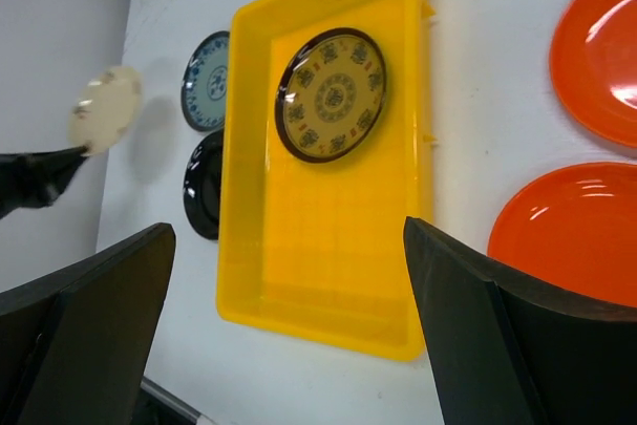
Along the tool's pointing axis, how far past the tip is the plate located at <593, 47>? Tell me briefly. 19.1 cm in the pointing direction.
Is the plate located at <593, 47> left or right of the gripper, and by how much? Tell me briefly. 22.5 cm to the right, approximately.
